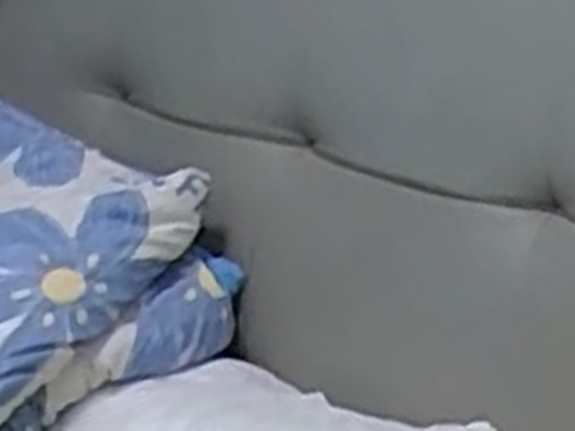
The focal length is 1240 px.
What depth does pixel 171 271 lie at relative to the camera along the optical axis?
4.716 feet

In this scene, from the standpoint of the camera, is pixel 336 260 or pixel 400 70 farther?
pixel 400 70

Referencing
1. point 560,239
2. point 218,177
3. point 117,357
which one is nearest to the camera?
point 560,239

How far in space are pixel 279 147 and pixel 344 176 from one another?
0.10 m

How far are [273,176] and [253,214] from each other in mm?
53

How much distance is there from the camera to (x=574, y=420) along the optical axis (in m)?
1.28

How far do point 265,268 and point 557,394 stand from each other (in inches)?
15.20

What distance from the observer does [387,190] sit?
144.1cm

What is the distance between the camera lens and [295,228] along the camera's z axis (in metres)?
1.49

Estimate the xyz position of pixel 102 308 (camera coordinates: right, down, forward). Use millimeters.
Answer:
(-206, 104, 1372)

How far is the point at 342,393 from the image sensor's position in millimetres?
1418

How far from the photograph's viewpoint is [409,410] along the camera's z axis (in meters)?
1.37

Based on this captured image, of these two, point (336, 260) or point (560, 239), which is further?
point (336, 260)

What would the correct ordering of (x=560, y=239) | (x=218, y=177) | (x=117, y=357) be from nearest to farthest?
(x=560, y=239), (x=117, y=357), (x=218, y=177)

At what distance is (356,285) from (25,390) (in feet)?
1.30

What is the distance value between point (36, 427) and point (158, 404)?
5.42 inches

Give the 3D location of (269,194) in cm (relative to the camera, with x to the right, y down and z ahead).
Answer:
(-2.3, -2.5, 152.5)

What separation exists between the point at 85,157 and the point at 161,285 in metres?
0.22

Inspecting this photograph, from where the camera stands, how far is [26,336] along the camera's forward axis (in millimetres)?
1325

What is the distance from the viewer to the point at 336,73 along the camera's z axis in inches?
67.26

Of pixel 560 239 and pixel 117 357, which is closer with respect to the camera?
pixel 560 239

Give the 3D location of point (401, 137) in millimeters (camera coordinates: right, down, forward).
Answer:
(145, -100, 1613)

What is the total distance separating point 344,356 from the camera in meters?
1.42
